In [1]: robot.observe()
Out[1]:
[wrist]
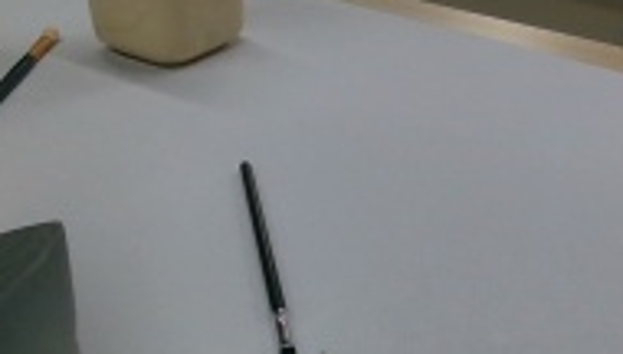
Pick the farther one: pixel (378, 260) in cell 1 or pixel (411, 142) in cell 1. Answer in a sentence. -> Depth comparison of pixel (378, 260) in cell 1 and pixel (411, 142) in cell 1: the farther is pixel (411, 142) in cell 1.
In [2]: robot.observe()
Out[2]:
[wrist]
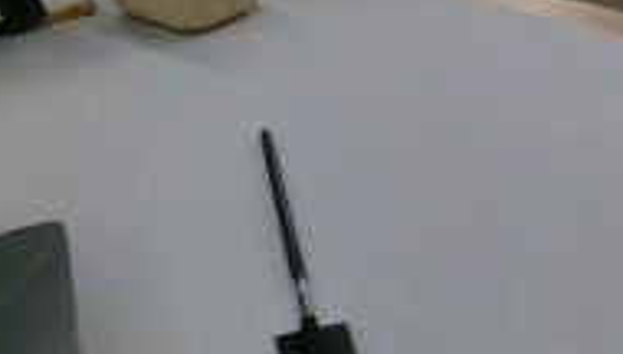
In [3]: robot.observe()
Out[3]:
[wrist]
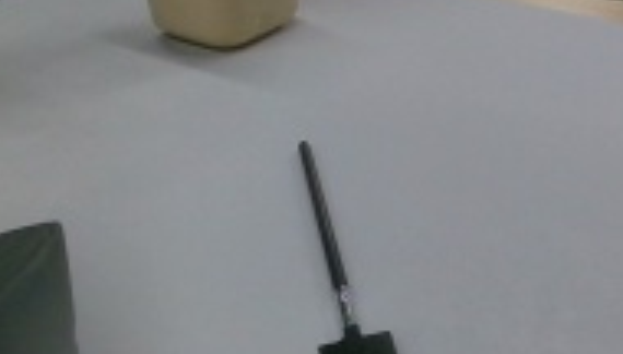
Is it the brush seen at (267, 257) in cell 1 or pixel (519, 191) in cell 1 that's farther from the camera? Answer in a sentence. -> Between pixel (519, 191) in cell 1 and the brush seen at (267, 257) in cell 1, the one that lies farther from the camera is pixel (519, 191) in cell 1.
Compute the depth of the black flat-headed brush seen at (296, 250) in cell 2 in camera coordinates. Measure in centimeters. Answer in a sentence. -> The distance between the camera and the black flat-headed brush seen at (296, 250) in cell 2 comes out to 27.2 centimeters.
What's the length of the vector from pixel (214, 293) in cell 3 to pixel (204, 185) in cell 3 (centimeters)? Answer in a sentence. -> The distance separating pixel (214, 293) in cell 3 and pixel (204, 185) in cell 3 is roughly 7.8 centimeters.
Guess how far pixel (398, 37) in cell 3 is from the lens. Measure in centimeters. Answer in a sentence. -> Pixel (398, 37) in cell 3 lies at roughly 46.7 centimeters from the camera.
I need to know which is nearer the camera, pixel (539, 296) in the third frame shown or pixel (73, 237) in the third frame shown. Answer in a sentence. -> From the camera's viewpoint, the closer of pixel (539, 296) in the third frame shown and pixel (73, 237) in the third frame shown is pixel (539, 296) in the third frame shown.
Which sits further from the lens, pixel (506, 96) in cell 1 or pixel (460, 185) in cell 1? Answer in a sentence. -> Of pixel (460, 185) in cell 1 and pixel (506, 96) in cell 1, the one with the larger depth is pixel (506, 96) in cell 1.
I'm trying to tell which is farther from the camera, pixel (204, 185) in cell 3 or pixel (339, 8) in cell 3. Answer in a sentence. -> Of pixel (204, 185) in cell 3 and pixel (339, 8) in cell 3, the one with the larger depth is pixel (339, 8) in cell 3.
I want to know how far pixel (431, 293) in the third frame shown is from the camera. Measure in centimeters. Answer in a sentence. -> The photo places pixel (431, 293) in the third frame shown at a depth of 25.9 centimeters.
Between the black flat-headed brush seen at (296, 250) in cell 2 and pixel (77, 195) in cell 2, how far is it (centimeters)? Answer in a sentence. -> The 3D distance between pixel (77, 195) in cell 2 and the black flat-headed brush seen at (296, 250) in cell 2 comes to 10.9 centimeters.
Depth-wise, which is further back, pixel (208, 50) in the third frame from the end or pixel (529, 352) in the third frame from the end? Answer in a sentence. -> Seen from the camera, of pixel (208, 50) in the third frame from the end and pixel (529, 352) in the third frame from the end the further one is pixel (208, 50) in the third frame from the end.
